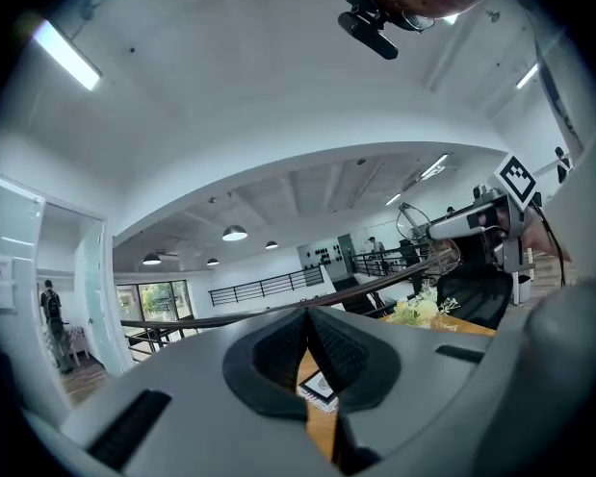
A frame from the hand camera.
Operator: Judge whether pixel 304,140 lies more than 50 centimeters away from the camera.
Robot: yes
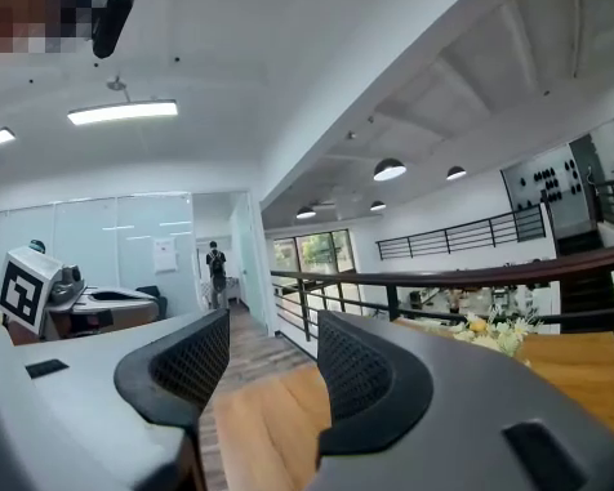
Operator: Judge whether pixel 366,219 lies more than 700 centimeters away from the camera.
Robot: no
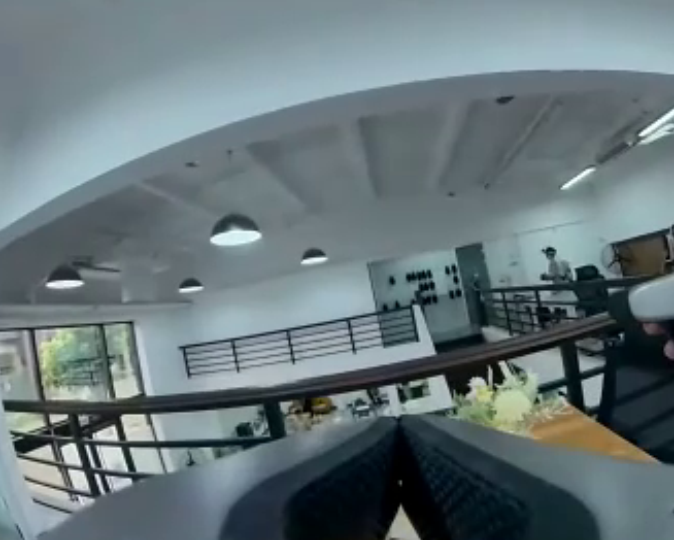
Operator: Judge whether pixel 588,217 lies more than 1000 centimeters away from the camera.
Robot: no
